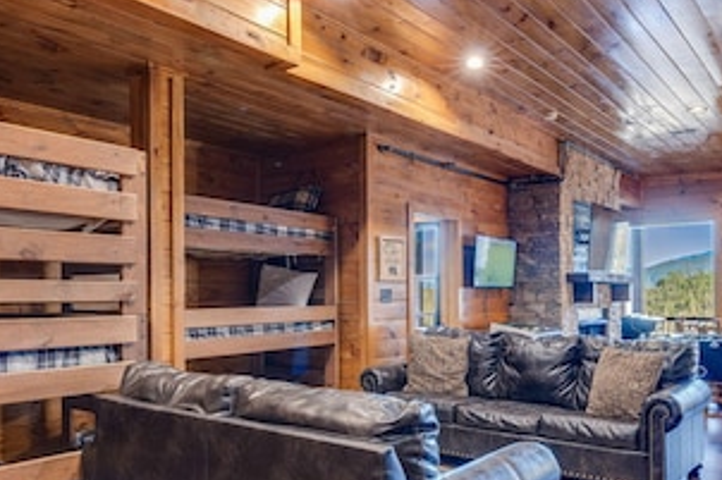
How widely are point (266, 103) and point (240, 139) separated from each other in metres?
1.13

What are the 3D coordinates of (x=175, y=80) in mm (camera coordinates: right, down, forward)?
(-1075, -909, 3962)

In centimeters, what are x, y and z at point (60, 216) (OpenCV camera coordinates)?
(-134, -9, 300)

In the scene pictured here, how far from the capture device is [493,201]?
24.0ft

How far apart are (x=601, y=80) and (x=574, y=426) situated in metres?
2.69

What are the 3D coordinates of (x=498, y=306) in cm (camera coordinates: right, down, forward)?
(153, 77, 733)

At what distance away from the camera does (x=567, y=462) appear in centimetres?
408

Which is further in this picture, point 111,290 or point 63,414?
point 63,414

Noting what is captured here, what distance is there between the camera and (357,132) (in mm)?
5411

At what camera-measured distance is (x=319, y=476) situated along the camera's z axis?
6.39 feet

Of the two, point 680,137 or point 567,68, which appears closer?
point 567,68

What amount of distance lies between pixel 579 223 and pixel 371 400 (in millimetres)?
6142

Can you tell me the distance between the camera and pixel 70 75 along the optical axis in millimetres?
4074

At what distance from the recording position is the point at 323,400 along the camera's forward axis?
2133 mm

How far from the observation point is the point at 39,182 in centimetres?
286

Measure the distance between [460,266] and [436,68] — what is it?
236 centimetres

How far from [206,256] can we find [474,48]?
2567 mm

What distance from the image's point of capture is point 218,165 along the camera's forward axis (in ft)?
19.2

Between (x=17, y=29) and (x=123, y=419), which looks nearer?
(x=123, y=419)

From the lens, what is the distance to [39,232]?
2.84 m

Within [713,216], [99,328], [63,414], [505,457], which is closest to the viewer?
[505,457]

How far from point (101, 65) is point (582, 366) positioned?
11.8ft

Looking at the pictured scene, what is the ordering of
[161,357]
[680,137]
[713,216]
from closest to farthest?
[161,357] < [680,137] < [713,216]
